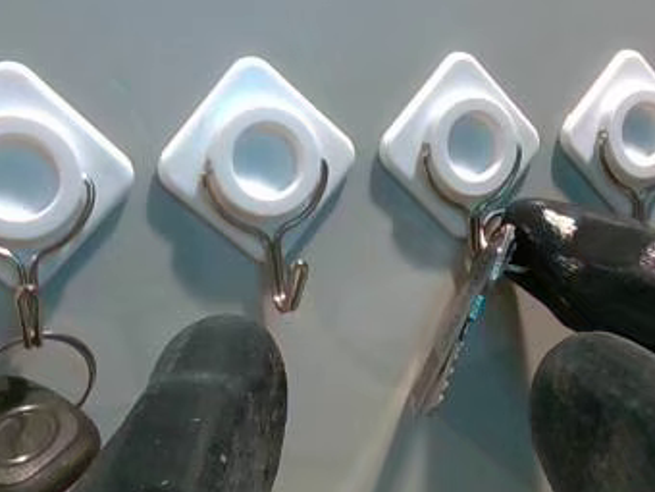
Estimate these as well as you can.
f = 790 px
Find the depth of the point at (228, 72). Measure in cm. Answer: Approx. 19.7 centimetres
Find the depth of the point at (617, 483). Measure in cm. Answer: Approx. 7.7 centimetres
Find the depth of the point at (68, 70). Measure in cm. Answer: Approx. 18.3 centimetres
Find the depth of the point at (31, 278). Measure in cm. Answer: Approx. 17.7 centimetres
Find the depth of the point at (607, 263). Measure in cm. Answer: Approx. 18.9 centimetres
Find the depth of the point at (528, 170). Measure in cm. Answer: Approx. 23.3 centimetres
